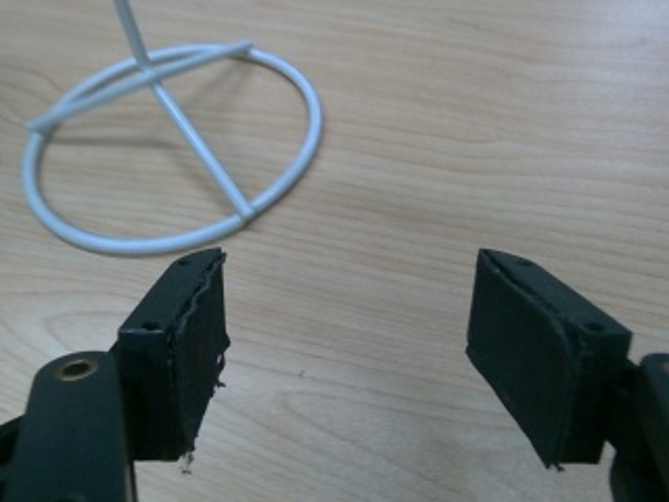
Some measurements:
| pixel (465, 76) depth (from camera) | 224 mm |
| Euclidean pixel (331, 270)–pixel (475, 423) | 67 mm |
| pixel (475, 423) range from camera | 131 mm |
| real distance pixel (40, 247) to pixel (465, 76) | 205 mm |
| pixel (331, 270) z-depth | 162 mm |
